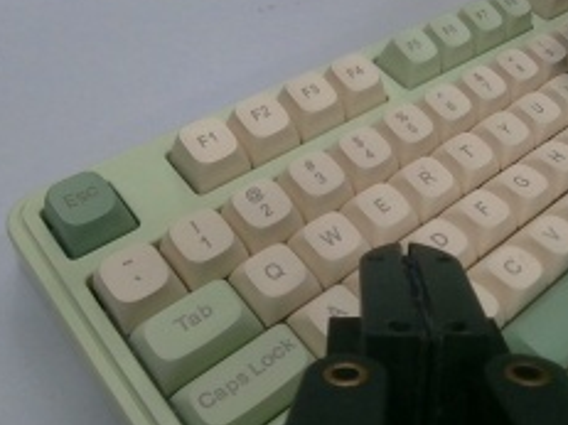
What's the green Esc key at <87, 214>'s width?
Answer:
1.8 centimetres.
